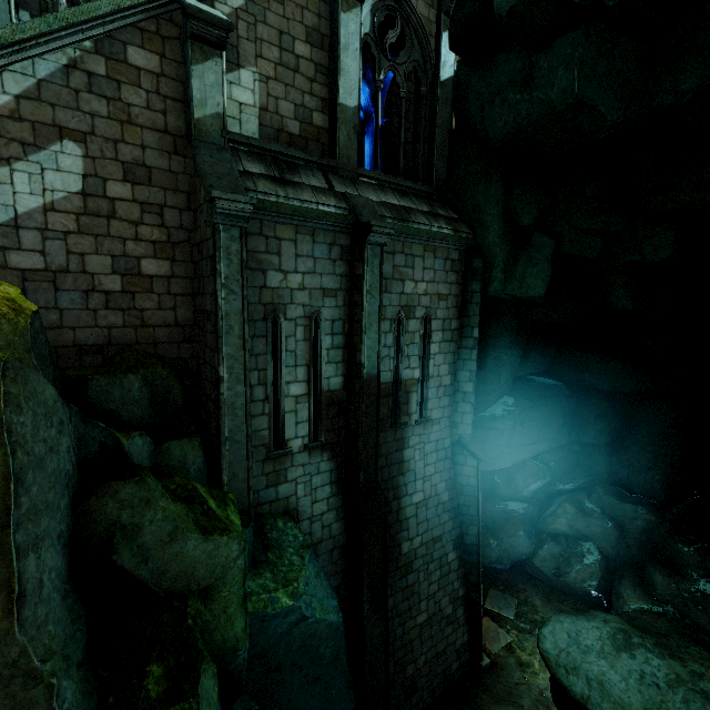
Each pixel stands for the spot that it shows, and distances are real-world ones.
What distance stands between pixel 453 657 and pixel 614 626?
19.7ft

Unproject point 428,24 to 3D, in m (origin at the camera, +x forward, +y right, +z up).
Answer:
(9.52, 1.98, 8.85)

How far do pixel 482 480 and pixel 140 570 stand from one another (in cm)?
1601

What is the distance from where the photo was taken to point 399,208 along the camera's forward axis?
8.86 m

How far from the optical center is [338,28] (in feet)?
25.9

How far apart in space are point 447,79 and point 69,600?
13.1 meters

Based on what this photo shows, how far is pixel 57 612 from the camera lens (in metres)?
3.12

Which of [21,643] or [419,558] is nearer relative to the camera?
[21,643]

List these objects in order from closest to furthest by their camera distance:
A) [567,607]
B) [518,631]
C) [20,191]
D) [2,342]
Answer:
[2,342] < [20,191] < [518,631] < [567,607]

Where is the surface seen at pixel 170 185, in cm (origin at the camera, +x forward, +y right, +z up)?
(687, -358, 327)

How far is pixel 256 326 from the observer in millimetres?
7160

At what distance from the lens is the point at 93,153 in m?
6.17

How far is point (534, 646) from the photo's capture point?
12.6 m

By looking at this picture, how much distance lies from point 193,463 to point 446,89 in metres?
11.4

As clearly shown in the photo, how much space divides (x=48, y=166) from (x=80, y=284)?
1919mm

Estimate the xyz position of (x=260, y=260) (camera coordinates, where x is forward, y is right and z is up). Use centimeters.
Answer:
(702, -188, 188)

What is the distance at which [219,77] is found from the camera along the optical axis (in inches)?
265

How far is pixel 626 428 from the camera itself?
14.7 metres

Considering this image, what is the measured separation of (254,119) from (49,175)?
13.0 ft

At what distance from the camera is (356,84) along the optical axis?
8328mm

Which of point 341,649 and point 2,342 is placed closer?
point 2,342

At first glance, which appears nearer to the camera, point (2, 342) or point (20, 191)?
point (2, 342)

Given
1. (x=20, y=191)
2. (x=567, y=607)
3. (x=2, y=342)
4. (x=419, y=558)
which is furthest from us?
(x=567, y=607)
